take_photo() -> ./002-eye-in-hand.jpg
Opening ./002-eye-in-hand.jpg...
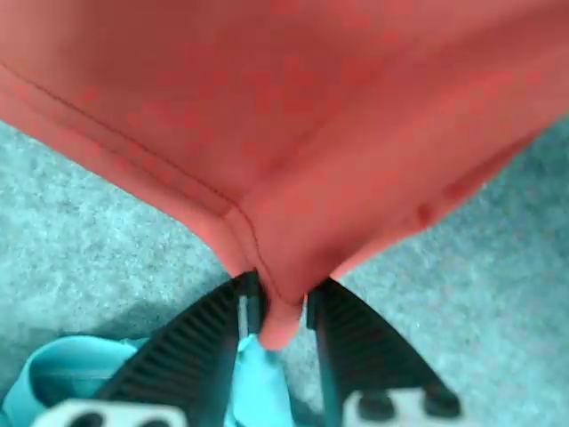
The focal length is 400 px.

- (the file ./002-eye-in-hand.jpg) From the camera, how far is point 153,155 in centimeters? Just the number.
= 13.4
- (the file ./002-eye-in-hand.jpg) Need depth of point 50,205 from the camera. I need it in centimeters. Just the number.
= 14.9
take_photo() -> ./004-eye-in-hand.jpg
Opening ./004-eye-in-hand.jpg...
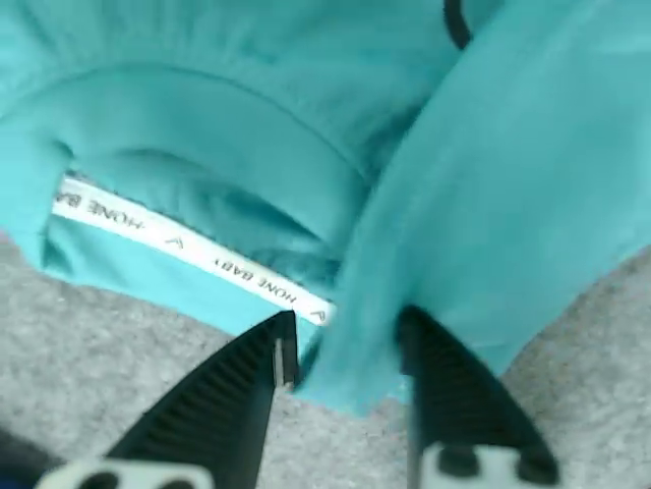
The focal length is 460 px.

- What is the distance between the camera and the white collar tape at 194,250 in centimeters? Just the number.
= 12.4
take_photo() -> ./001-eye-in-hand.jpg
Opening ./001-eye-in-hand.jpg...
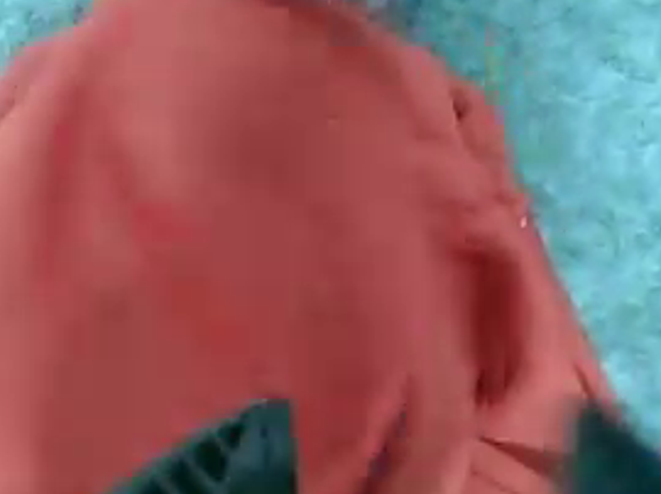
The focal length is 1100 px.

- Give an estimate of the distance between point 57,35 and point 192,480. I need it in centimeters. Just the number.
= 10.6
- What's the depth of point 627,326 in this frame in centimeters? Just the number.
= 18.7
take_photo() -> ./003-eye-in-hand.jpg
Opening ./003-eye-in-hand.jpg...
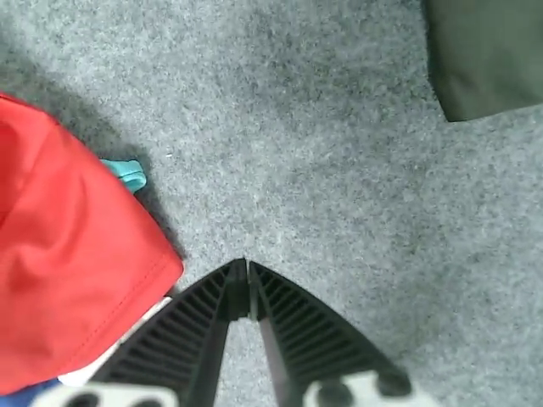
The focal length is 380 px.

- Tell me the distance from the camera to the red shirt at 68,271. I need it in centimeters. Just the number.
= 18.2
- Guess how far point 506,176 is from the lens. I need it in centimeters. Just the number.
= 20.9
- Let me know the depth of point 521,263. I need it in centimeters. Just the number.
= 22.0
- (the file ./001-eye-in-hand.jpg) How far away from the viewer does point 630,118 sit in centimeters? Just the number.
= 18.9
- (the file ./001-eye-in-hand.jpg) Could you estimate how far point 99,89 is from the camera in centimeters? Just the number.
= 16.8
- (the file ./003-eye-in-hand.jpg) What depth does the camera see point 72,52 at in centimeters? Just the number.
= 20.1
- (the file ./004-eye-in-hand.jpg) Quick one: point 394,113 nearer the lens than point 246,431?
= No.
